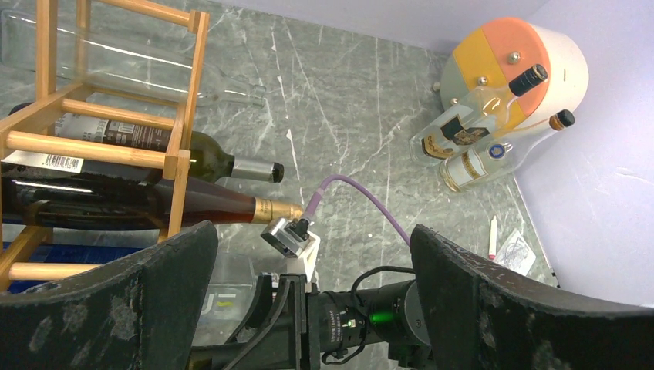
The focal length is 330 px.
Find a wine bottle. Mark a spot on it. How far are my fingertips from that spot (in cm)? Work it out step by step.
Where the fingertips would meet: at (312, 226), depth ≈ 14.9 cm
Wine bottle: at (477, 116), depth ≈ 57.2 cm
Forward = object depth - fingertip depth = 57.2 - 14.9 = 42.3 cm
Right of the fingertips ≈ 26.8 cm
Down from the fingertips ≈ -14.0 cm
Distance = sqrt(forward^2 + right^2 + down^2) = sqrt(42.3^2 + 26.8^2 + (-14.0)^2) = 52.0 cm
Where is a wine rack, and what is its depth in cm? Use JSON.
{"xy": [35, 140], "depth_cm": 22.2}
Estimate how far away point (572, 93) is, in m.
0.65
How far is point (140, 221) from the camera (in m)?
0.31
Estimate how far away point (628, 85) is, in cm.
68.4
